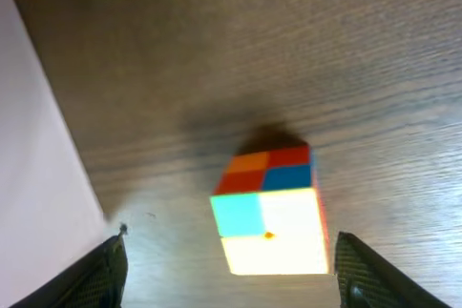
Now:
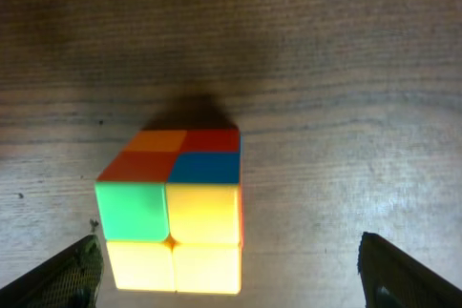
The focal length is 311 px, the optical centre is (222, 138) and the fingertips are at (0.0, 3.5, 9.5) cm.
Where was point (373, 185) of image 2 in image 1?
[440, 178]
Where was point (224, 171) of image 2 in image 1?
[300, 178]
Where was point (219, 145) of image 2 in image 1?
[294, 159]
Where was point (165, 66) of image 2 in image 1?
[246, 106]
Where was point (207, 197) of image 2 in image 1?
[290, 199]
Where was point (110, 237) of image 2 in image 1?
[224, 235]
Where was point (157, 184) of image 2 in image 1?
[252, 193]
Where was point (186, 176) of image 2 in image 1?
[273, 185]
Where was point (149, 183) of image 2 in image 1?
[247, 193]
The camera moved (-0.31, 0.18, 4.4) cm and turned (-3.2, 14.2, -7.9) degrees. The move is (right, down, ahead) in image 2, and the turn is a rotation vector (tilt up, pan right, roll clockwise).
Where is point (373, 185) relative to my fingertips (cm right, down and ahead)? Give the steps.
Same point in image 1: (440, 178)
Lens distortion: small
Without the rotation = (440, 178) rotated by (3.2, -14.2, 7.9) degrees = (334, 177)
Parallax in x = 334 - 373 = -39 px
Pixels from centre = 334 - 222 = 112 px
Depth = (focal length * move right - pixels from centre * move ahead) / parallax = (311 * (-0.31) - 112 * 4.4) / (-39) = (-96.41 - 492.8) / (-39) = -589.21 / (-39) = 15.1 cm
Right of the camera = (x - centre x) * depth / focal length = (373 - 222) * 15.1 / 311 = 7.3 cm
Down from the camera = (y - centre y) * depth / focal length = (185 - 138) * 15.1 / 311 = 2.3 cm
From the fingertips = (right, down, depth) - fingertips = (7.3, 2.3, 15.1) - (0.0, 3.5, 9.5) = (7.3, -1.2, 5.6) cm
If I closed now, would that point be between the fingertips? no
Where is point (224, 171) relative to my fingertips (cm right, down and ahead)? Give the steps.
Same point in image 1: (300, 178)
Lens distortion: small
Without the rotation = (300, 178) rotated by (3.2, -14.2, 7.9) degrees = (217, 164)
Parallax in x = 217 - 224 = -7 px, too small to triangulate
Depth ~ 11.3 cm
Right of the camera = (x - centre x) * depth / focal length = (224 - 222) * 11.3 / 311 = 0.1 cm
Down from the camera = (y - centre y) * depth / focal length = (171 - 138) * 11.3 / 311 = 1.2 cm
From the fingertips = (right, down, depth) - fingertips = (0.1, 1.2, 11.3) - (0.0, 3.5, 9.5) = (0.1, -2.3, 1.8) cm
If I closed now, would that point be between the fingertips? no
